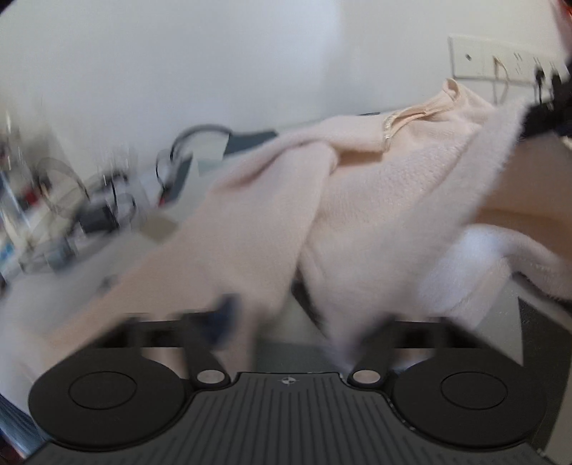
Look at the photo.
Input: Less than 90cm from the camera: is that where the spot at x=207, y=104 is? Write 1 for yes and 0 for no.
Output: 1
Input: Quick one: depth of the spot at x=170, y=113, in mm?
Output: Roughly 459mm
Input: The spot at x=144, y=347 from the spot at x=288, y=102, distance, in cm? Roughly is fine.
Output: Roughly 48cm
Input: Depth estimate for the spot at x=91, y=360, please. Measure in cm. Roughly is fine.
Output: Roughly 5cm
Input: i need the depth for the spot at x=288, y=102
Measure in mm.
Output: Roughly 458mm
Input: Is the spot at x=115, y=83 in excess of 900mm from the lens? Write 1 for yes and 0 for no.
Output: 0
